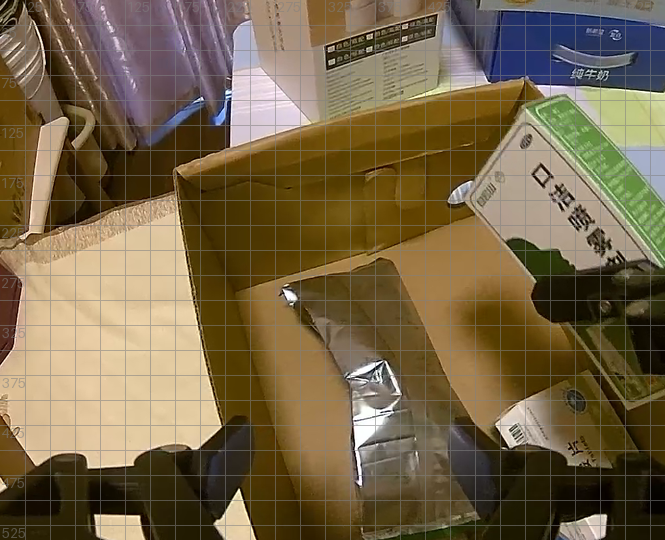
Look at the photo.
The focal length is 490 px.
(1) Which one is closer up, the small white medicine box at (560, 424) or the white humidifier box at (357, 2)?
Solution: small white medicine box
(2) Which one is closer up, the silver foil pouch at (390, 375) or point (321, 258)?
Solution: silver foil pouch at (390, 375)
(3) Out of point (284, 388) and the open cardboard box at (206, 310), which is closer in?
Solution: open cardboard box at (206, 310)
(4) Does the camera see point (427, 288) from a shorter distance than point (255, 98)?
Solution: Yes.
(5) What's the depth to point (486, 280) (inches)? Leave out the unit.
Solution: 13.5
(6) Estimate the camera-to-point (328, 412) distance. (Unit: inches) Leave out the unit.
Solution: 12.1
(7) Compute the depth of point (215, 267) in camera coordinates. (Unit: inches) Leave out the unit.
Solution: 11.6
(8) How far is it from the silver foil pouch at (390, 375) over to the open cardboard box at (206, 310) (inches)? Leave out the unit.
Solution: 3.9
